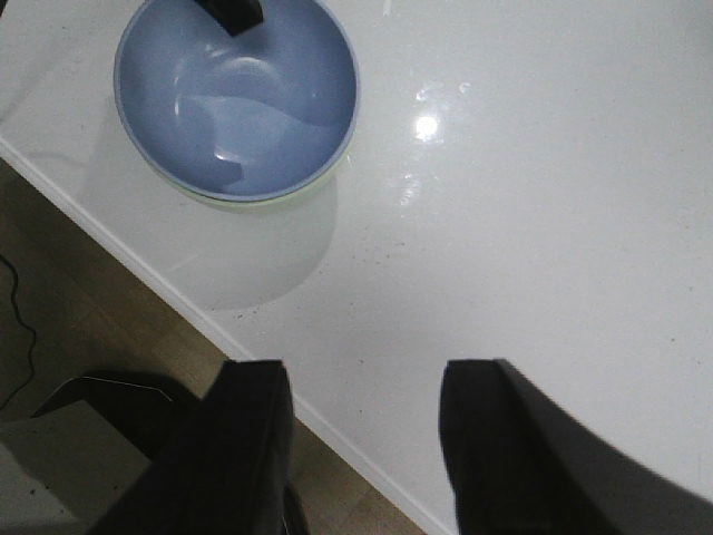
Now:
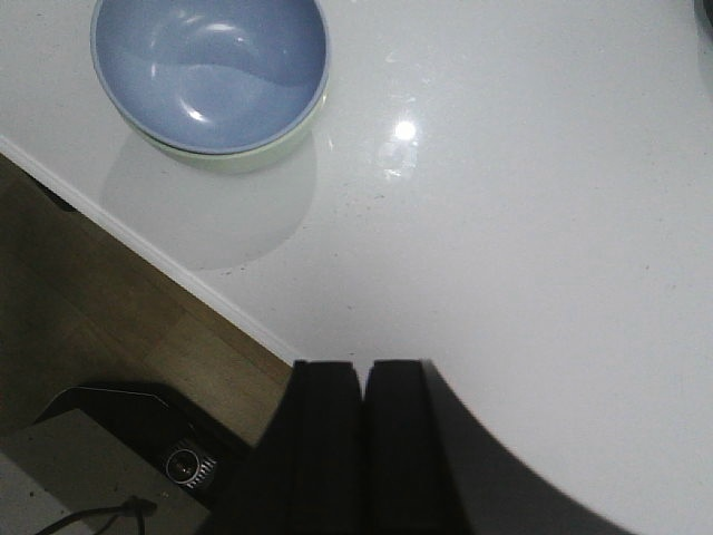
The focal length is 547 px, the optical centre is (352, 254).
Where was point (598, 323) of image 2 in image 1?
[619, 394]
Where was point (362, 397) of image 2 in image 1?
on the gripper
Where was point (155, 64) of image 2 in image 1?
[179, 100]
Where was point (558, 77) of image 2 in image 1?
[594, 126]
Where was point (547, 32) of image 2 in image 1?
[586, 77]
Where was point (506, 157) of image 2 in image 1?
[534, 210]
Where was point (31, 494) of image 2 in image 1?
[32, 492]
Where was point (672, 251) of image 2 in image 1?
[700, 321]
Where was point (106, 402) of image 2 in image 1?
[111, 393]
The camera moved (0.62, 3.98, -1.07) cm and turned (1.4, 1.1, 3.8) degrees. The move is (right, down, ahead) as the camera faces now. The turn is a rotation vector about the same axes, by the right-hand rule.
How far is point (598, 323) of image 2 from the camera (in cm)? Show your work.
Match in image 1: (619, 394)
Lens distortion: small
Without the rotation = (619, 394) rotated by (-1.4, -1.1, -3.8) degrees = (617, 389)
Parallax in y = 389 - 323 = 66 px
Pixels from centre = 389 - 254 = 135 px
Depth = (focal length * move down - pixels from centre * move ahead) / parallax = (547 * 3.98 - 135 * (-1.07)) / 66 = (2177.06 - (-144.45)) / 66 = 2321.51 / 66 = 35.2 cm
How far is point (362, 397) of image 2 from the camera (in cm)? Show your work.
Match in image 1: it moves with the camera, so can't triangulate
Depth by eye ≈ 10.5 cm
